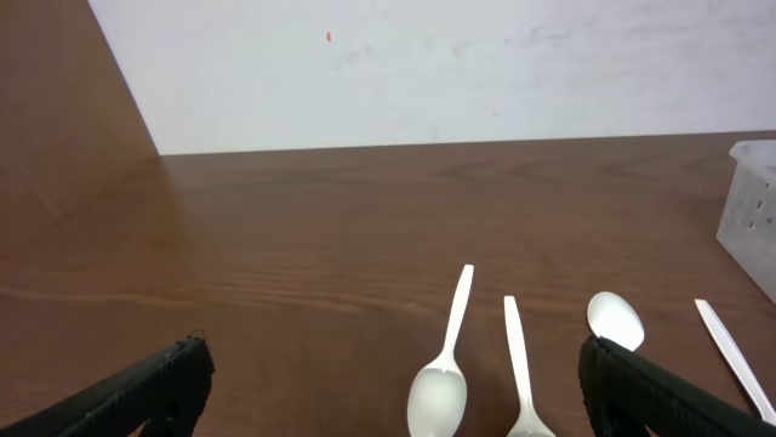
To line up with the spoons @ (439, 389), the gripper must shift right.
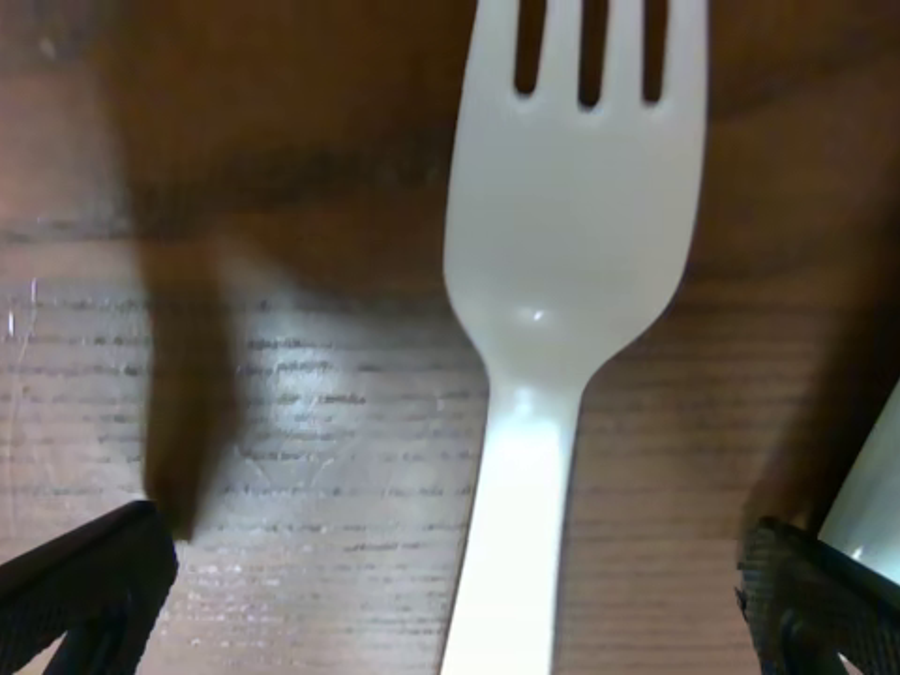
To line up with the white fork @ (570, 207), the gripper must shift right.
